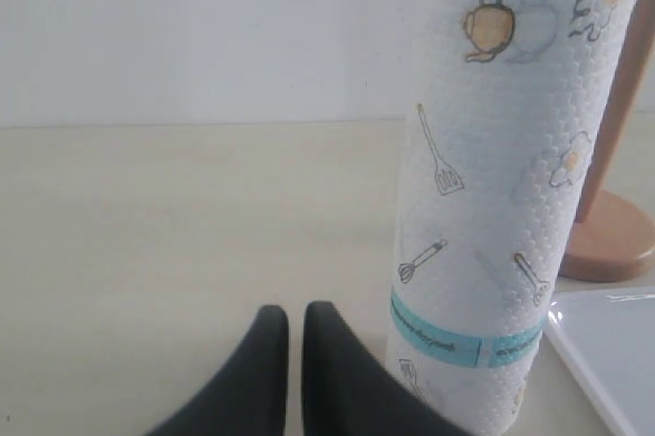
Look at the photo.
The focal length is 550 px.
Rotating the image by a full turn, which half holds the wooden holder located at [612, 243], right or left? -> Right.
If a tool sits on the right side of the paper towel roll in the camera's view and pushes it sideways, will the paper towel roll move away from the gripper? -> No.
For a person standing where the camera is and facing the same way, which hand, right or left, is farther from the paper towel roll? -> Left.
To look directly at the wooden holder located at [612, 243], should a person sharing the camera's viewpoint turn right or left? -> Right.
